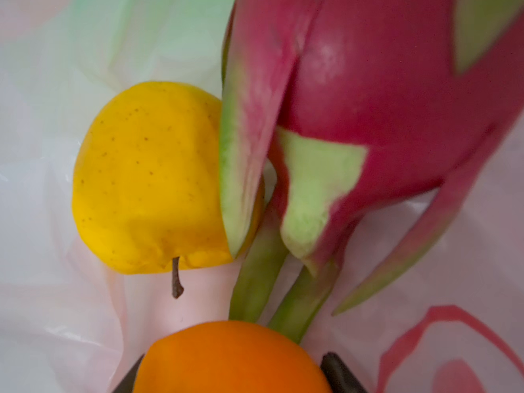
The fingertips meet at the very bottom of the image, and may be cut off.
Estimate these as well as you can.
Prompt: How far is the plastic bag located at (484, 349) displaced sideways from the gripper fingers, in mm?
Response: right: 82mm

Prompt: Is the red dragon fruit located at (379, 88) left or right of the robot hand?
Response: right

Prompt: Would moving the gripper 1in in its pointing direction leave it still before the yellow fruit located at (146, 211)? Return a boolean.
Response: false

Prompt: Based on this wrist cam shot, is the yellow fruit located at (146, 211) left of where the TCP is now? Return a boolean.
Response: true

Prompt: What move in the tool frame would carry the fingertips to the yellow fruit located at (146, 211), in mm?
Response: left: 27mm; up: 51mm; forward: 15mm

